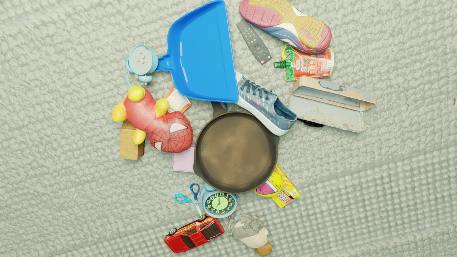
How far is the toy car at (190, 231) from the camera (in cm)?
104.1
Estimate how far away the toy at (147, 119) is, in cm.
85.5
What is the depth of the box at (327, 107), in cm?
87.4
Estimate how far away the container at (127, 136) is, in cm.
92.2
